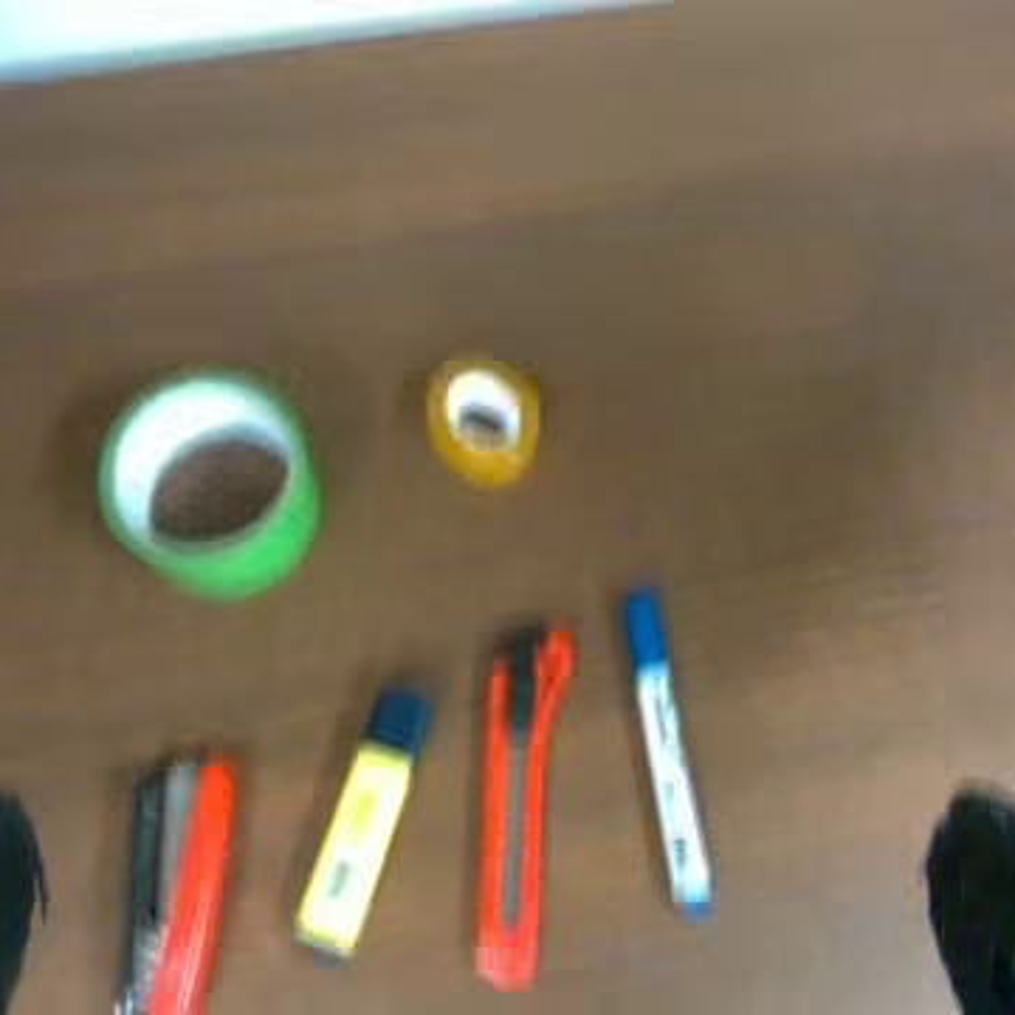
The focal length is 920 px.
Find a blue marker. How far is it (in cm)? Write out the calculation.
Position in the image: (658, 748)
Edge pixels: (635, 587), (697, 917)
Apparent size = sqrt((697 - 635)^2 + (917 - 587)^2) = 336 px
True size ≈ 14.7 cm
Depth = focal length * true size / apparent size = 920 * 14.7 / 336 = 40.2 cm
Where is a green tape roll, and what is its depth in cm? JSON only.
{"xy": [210, 486], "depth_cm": 45.3}
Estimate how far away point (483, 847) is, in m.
0.400
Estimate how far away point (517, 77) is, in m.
0.544
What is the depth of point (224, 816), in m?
0.390
